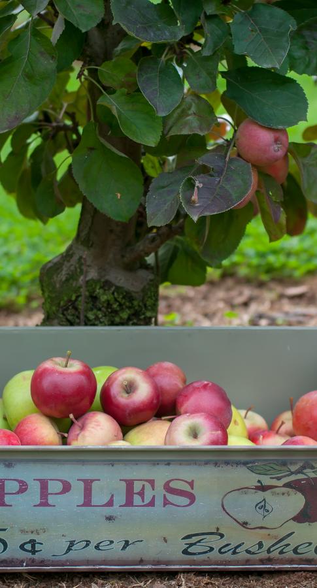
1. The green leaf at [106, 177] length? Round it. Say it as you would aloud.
ten centimetres
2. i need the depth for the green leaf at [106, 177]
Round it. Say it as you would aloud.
one hundred nineteen centimetres
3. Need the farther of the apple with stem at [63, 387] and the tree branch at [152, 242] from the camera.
the tree branch
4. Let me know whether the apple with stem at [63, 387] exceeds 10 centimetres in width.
nope
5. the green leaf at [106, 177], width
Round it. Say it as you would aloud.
seven centimetres
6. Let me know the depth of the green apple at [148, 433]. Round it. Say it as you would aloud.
one hundred eleven centimetres
